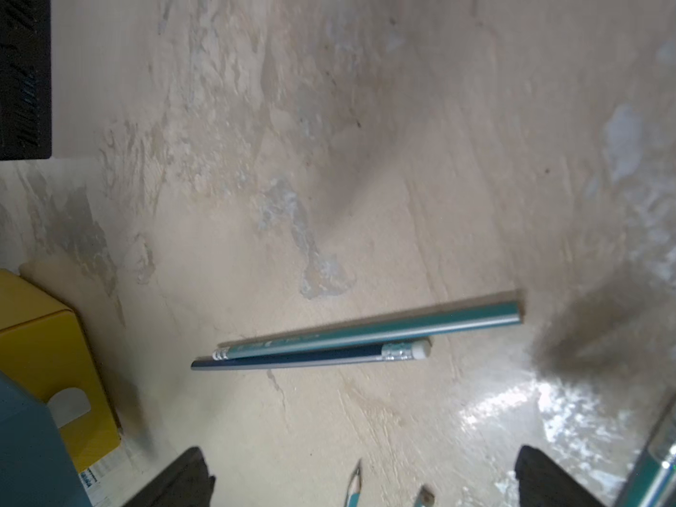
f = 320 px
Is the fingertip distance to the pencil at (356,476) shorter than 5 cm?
no
